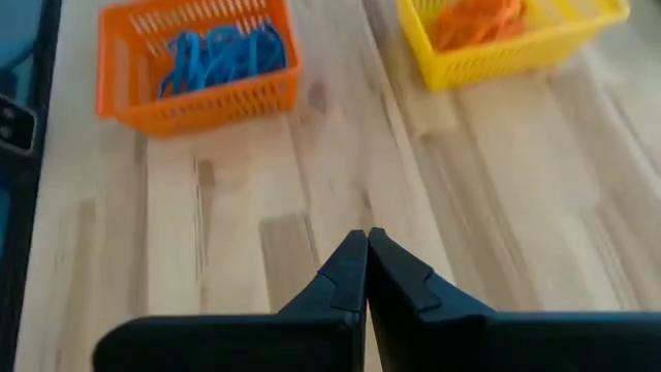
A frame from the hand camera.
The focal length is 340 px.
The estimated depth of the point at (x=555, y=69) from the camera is 11.6 in.
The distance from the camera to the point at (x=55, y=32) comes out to 13.6 in.
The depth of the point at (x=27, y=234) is 10.5 in.
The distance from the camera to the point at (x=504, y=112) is 11.1 in.
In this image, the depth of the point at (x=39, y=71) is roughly 12.8 in.
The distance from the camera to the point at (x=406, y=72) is 11.9 in.
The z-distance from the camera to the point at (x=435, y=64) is 9.6 in.
